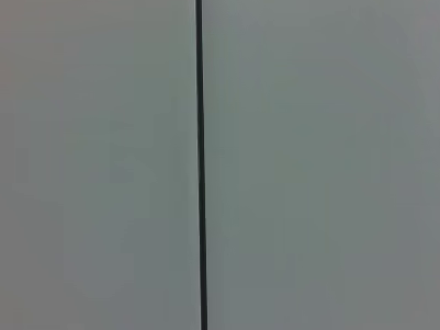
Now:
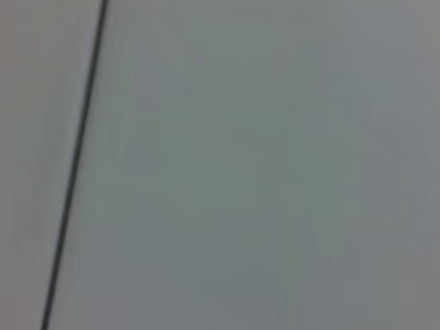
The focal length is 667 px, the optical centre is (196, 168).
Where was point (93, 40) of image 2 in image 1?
[200, 86]
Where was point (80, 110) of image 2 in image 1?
[200, 149]
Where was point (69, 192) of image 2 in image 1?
[204, 223]
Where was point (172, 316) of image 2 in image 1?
[318, 320]
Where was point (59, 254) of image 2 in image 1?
[206, 280]
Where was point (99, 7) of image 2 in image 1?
[200, 56]
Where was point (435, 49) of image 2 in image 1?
out of view
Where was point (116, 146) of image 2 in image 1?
[238, 175]
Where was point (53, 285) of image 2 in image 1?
[205, 308]
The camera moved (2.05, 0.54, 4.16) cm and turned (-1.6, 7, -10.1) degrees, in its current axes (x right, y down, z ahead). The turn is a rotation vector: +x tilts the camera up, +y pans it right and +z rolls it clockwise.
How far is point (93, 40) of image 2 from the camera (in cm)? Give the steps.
In image 1: (200, 86)
Lens distortion: small
Without the rotation = (200, 86) rotated by (1.6, -7, 10.1) degrees = (135, 61)
Shift in x = 135 - 93 = 42 px
Pixels from centre = 135 - 196 = -61 px
Depth = (focal length * move right - pixels from centre * move ahead) / shift = (667 * 2.05 - (-61) * 4.16) / 42 = (1367.35 - (-253.76)) / 42 = 1621.11 / 42 = 38.6 cm
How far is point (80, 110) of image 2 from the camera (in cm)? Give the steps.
In image 1: (200, 149)
Lens distortion: small
Without the rotation = (200, 149) rotated by (1.6, -7, 10.1) degrees = (123, 124)
Shift in x = 123 - 80 = 43 px
Pixels from centre = 123 - 196 = -73 px
Depth = (focal length * move right - pixels from centre * move ahead) / shift = (667 * 2.05 - (-73) * 4.16) / 43 = (1367.35 - (-303.68)) / 43 = 1671.03 / 43 = 38.9 cm
